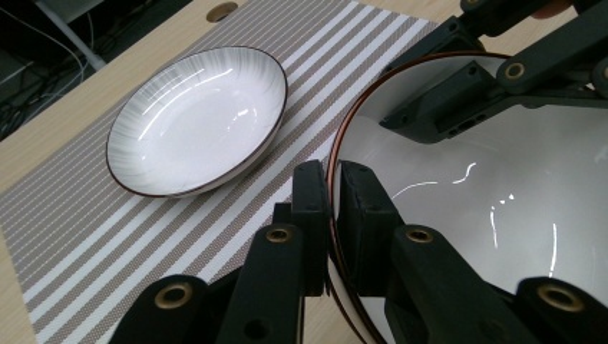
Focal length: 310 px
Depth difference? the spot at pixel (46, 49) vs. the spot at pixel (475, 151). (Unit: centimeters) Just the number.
155.4
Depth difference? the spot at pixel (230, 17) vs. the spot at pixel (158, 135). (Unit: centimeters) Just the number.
11.3
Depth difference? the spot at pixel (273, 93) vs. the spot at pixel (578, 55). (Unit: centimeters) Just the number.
22.0
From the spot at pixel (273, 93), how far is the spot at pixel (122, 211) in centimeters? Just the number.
17.8
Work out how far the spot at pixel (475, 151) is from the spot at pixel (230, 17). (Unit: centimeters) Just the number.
39.5
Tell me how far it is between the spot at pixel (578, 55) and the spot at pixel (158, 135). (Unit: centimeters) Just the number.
32.5
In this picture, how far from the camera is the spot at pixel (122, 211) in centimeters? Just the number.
28.6
